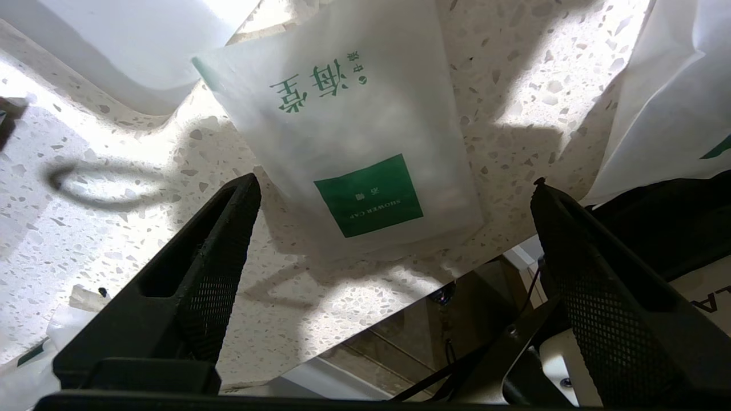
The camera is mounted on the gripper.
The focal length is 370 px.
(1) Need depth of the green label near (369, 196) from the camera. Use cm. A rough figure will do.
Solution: Seen from the camera, the green label near (369, 196) lies at a depth of 12 centimeters.
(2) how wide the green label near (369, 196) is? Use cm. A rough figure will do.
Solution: To grasp the green label near (369, 196), the gripper must open about 3 centimeters.
